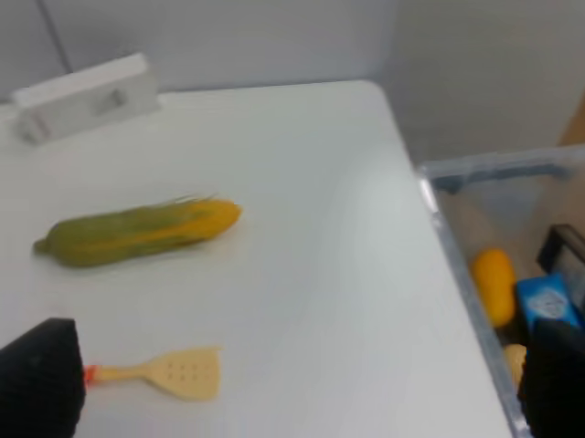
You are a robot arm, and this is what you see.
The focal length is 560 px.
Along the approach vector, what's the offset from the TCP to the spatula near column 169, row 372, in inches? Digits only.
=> 12.3
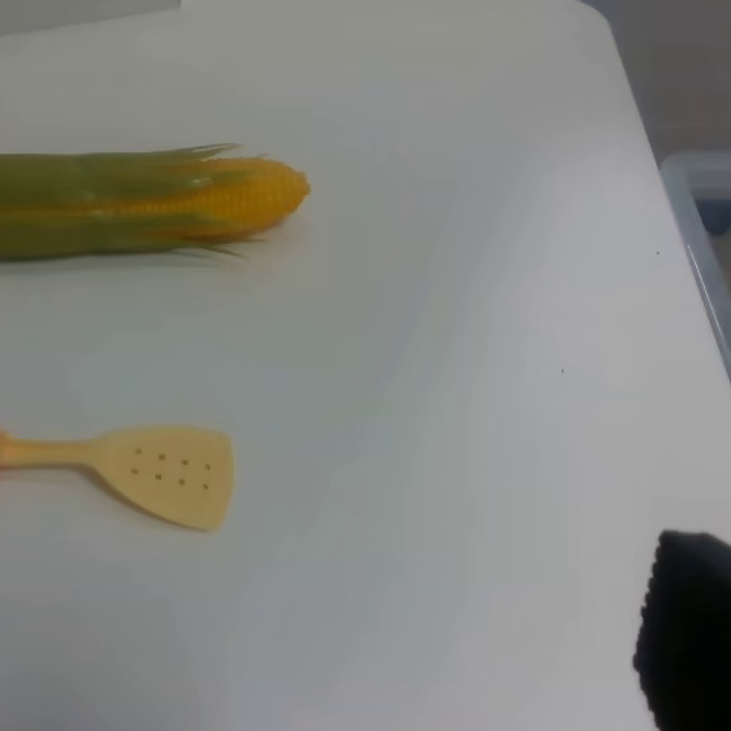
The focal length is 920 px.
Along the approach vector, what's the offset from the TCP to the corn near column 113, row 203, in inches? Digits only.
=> 14.5
